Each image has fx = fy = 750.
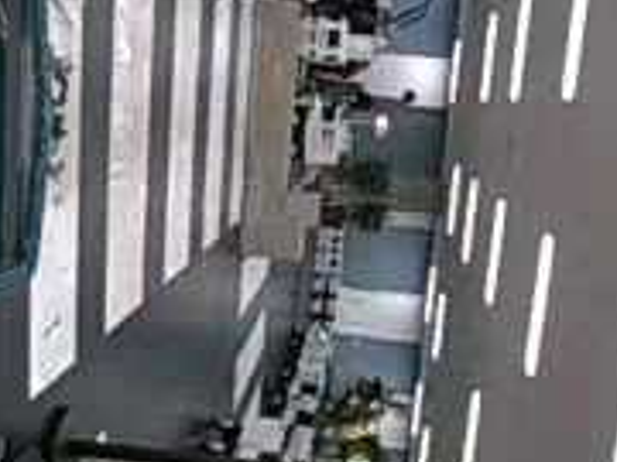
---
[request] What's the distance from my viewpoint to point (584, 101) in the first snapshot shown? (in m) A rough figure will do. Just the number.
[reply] 5.8
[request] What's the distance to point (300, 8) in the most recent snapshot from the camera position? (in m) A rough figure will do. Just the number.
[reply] 8.3
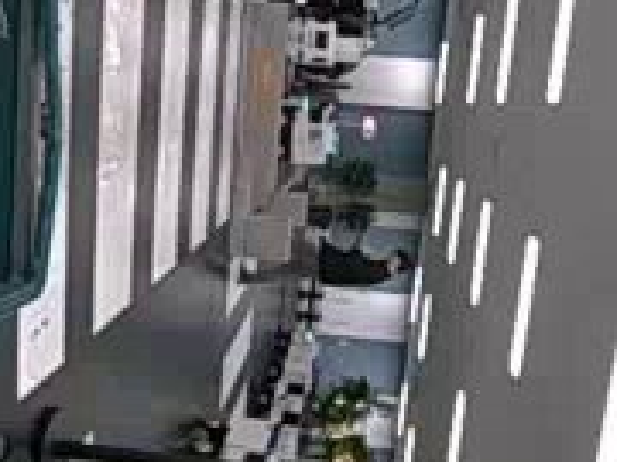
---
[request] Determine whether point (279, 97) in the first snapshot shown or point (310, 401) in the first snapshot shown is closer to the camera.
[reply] point (279, 97) in the first snapshot shown
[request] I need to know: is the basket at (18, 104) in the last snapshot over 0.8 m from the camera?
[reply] no
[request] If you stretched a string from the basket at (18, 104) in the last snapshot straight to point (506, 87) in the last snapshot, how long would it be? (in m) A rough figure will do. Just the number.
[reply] 8.4
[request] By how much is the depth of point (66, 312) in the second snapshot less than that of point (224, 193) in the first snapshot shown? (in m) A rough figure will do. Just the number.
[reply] 2.7
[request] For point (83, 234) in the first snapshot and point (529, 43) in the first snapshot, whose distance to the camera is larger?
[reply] point (529, 43) in the first snapshot
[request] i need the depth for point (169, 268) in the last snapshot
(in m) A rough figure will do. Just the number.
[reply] 4.5
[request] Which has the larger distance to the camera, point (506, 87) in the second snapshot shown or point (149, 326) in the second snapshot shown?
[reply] point (506, 87) in the second snapshot shown
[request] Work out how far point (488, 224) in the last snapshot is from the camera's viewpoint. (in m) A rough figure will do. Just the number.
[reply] 8.5
